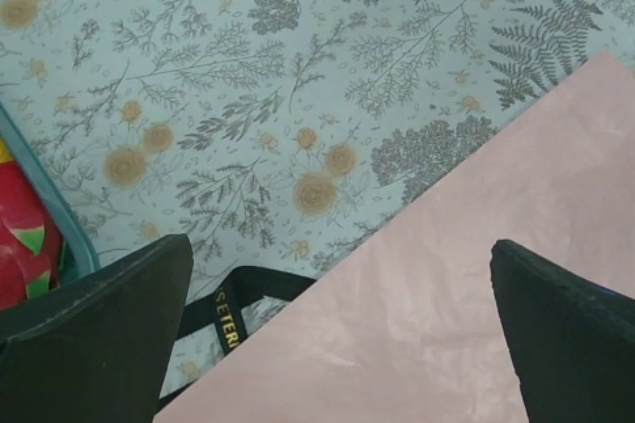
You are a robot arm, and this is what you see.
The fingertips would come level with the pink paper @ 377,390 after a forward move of 68 mm.
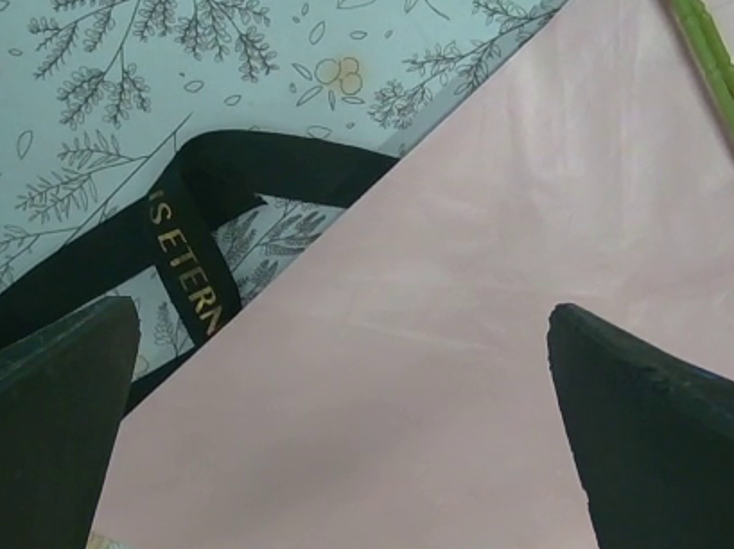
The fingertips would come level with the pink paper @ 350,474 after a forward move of 30 mm.
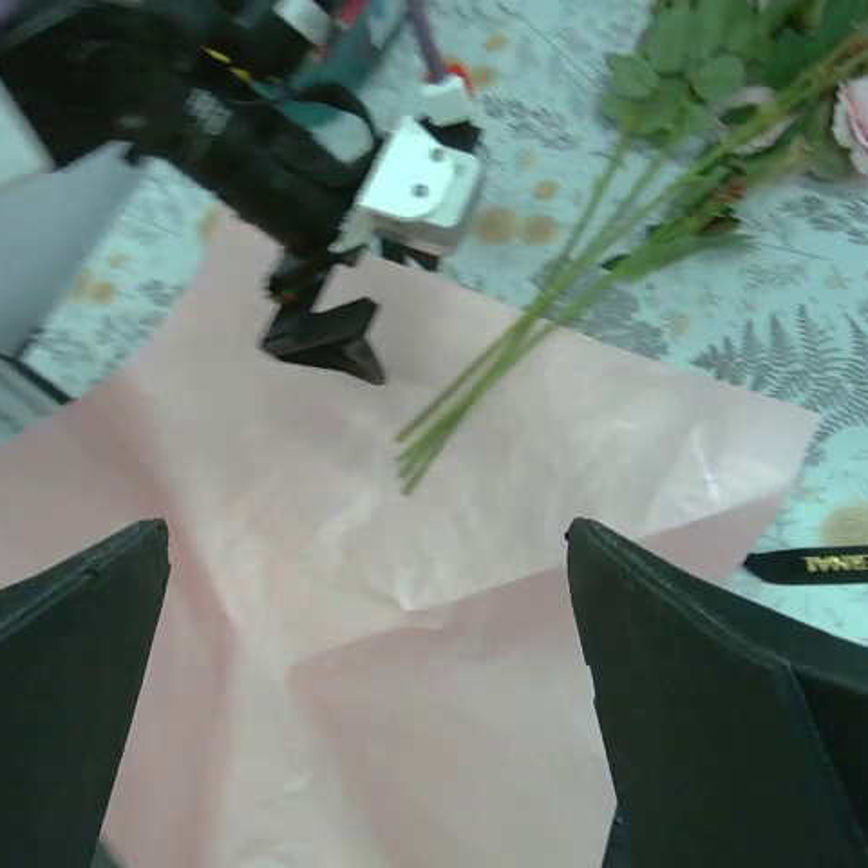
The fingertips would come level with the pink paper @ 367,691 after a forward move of 123 mm.
